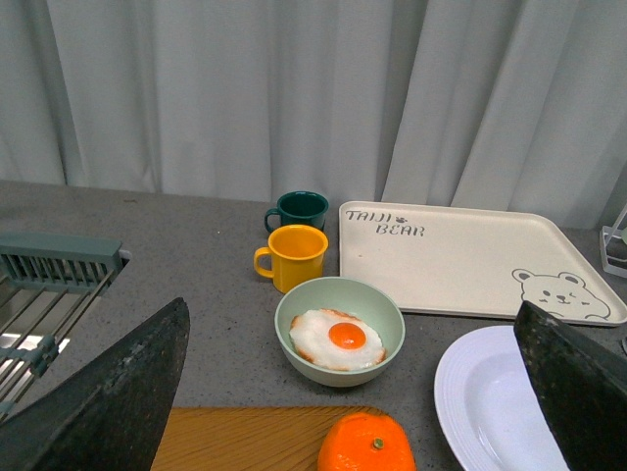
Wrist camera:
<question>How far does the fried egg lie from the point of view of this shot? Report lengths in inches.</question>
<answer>about 16.7 inches</answer>
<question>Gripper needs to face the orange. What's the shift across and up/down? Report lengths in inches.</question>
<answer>right 1.1 inches, then down 8.1 inches</answer>
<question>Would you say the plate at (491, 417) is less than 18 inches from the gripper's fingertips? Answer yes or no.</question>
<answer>yes</answer>
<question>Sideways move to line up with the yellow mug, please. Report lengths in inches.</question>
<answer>left 1.2 inches</answer>
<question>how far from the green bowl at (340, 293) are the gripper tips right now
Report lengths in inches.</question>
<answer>about 14.5 inches</answer>
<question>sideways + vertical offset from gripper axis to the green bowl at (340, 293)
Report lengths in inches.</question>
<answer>right 0.9 inches, then down 8.7 inches</answer>
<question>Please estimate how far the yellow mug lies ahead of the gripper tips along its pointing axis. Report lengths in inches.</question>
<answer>about 15.1 inches</answer>
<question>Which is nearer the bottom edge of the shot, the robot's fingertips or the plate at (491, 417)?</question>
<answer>the plate at (491, 417)</answer>
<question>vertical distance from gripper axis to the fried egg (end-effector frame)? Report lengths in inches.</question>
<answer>down 9.3 inches</answer>
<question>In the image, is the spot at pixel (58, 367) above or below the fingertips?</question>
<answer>below</answer>
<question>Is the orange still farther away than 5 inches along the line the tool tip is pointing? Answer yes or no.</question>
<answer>no</answer>
